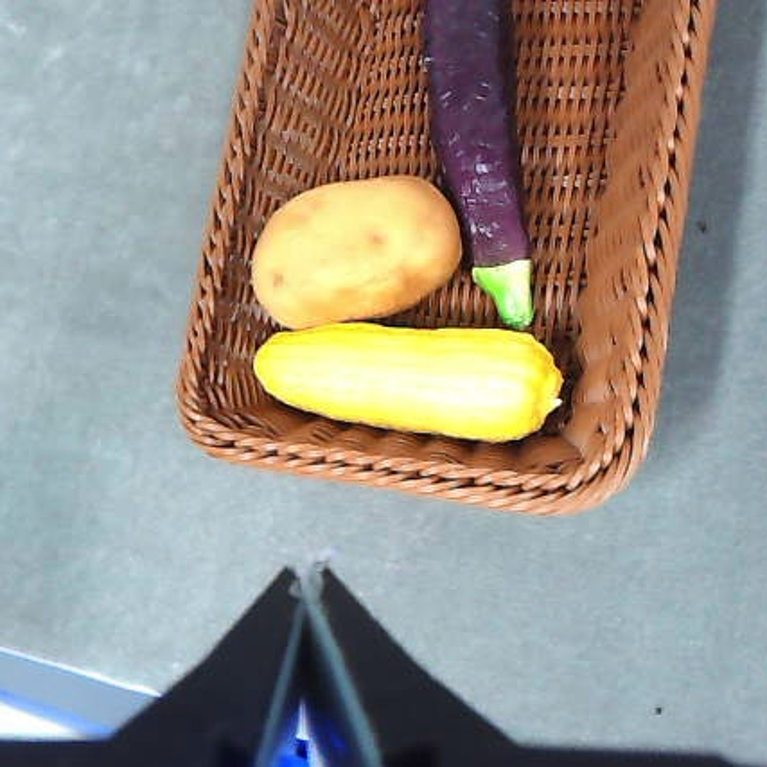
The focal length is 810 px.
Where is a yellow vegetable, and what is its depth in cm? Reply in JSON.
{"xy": [478, 385], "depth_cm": 31.6}
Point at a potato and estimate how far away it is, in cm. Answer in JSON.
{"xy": [356, 250], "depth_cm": 32.7}
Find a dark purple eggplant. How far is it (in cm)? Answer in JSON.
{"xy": [467, 31], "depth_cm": 34.8}
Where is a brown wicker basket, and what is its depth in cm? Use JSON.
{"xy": [611, 70], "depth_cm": 36.5}
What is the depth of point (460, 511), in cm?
36.6
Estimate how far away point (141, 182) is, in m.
0.460
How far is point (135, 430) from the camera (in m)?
0.436
